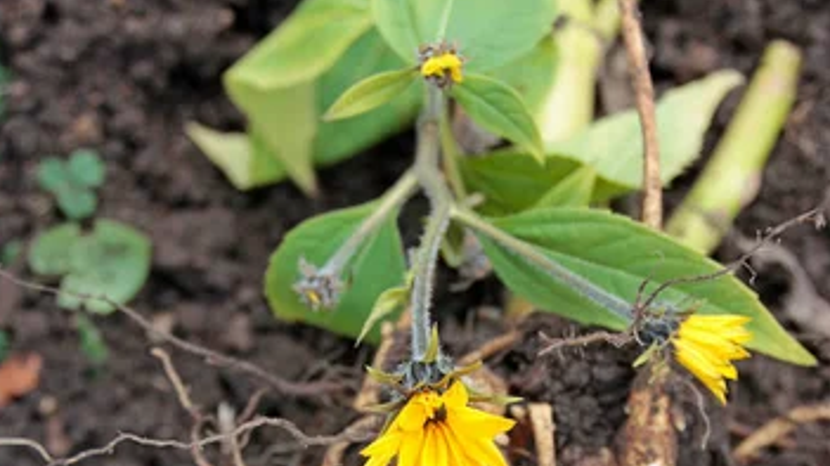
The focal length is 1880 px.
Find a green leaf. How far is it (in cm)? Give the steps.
Position in the image: (625, 273)
Opposite edges: (478, 233), (814, 360)
Apparent size = sqrt((814 - 478)**2 + (360 - 233)**2) = 359 px
True size ~ 7.5 cm
Depth = focal length * true size / apparent size = 1880 * 7.5 / 359 = 39.3 cm
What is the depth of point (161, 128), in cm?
50.9
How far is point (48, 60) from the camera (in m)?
0.506
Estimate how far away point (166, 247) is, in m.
0.494
